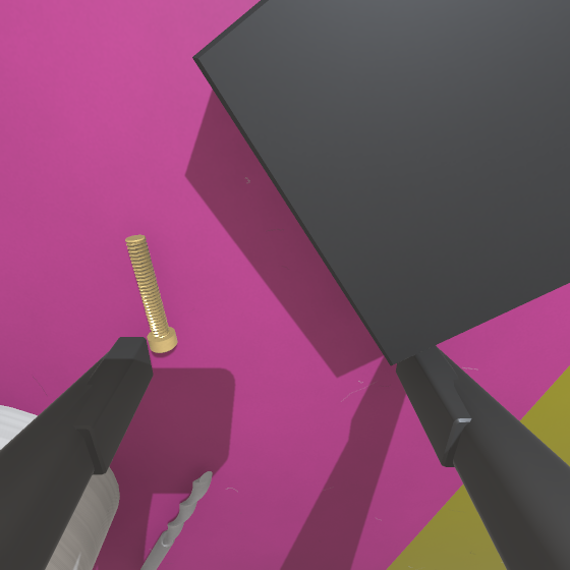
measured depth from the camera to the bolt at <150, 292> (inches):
3.5
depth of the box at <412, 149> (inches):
2.2
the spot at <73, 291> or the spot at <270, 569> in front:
spot at <73, 291>
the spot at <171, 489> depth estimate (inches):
5.4
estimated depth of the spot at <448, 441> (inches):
2.9
